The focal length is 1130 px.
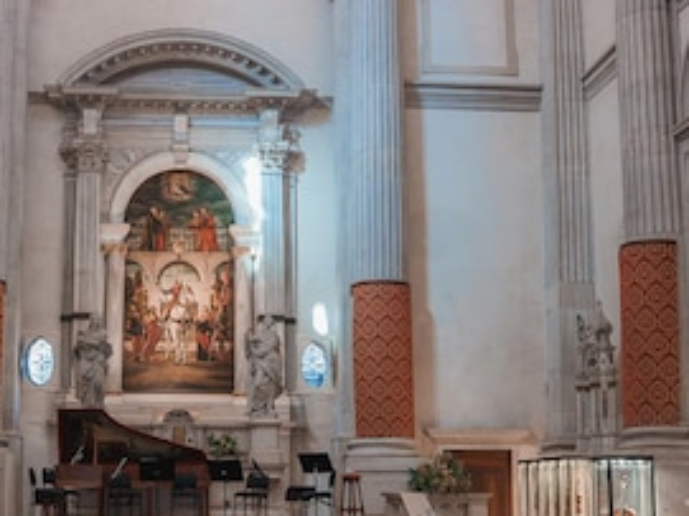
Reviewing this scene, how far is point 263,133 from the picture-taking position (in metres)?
19.8

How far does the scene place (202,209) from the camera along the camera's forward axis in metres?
19.7

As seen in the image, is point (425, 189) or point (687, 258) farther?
point (425, 189)

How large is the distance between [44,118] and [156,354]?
4635 millimetres

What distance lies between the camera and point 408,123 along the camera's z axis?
2009 centimetres

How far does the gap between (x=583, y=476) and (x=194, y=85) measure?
387 inches

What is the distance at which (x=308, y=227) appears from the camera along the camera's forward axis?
1992 centimetres

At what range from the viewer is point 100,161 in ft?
63.4

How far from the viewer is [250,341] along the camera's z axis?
18721mm

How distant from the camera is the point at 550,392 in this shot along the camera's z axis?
19.3 meters

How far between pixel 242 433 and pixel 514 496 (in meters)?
4.67

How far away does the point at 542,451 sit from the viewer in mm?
18873

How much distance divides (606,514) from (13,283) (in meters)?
9.91

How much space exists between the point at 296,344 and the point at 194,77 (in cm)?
510

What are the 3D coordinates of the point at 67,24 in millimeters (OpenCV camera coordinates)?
(-4918, -4154, 19895)

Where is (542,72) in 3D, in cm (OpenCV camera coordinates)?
(333, -314, 2027)

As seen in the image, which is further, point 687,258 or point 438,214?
point 438,214

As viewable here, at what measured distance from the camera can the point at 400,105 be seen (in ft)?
63.4

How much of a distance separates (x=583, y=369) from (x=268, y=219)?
230 inches

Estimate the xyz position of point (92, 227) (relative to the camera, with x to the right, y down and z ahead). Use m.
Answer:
(-4.31, -0.54, 19.05)
